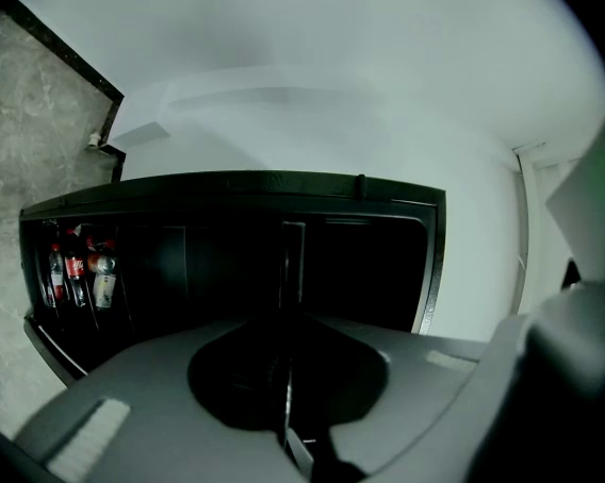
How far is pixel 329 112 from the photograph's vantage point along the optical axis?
1.543ft

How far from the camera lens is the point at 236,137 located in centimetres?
45.3

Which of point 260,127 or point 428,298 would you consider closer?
point 428,298

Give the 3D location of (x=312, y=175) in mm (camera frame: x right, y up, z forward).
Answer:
(9, 55, 126)

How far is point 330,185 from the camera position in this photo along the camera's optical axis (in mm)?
128

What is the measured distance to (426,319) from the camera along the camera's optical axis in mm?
152

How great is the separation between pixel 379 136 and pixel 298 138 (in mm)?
300

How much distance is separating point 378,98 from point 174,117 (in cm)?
81.2

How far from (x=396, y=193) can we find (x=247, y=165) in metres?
0.471

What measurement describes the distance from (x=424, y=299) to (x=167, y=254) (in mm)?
582

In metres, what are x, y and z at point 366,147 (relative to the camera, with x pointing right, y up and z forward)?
(0.231, 0.326, 0.496)

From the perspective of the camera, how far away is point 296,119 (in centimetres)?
46.5

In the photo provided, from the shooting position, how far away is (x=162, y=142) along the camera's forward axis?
420 mm

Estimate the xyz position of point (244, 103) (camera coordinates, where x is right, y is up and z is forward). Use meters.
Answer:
(-0.197, 0.491, 0.436)

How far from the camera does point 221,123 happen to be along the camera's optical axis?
17.31 inches

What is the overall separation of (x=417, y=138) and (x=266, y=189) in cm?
73.3

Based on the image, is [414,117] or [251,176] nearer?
[251,176]

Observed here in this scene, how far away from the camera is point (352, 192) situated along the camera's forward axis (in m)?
0.133

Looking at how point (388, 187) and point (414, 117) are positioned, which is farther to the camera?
point (414, 117)

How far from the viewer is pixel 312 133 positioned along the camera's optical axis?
476mm

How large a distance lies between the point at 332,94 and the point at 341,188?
0.603 m
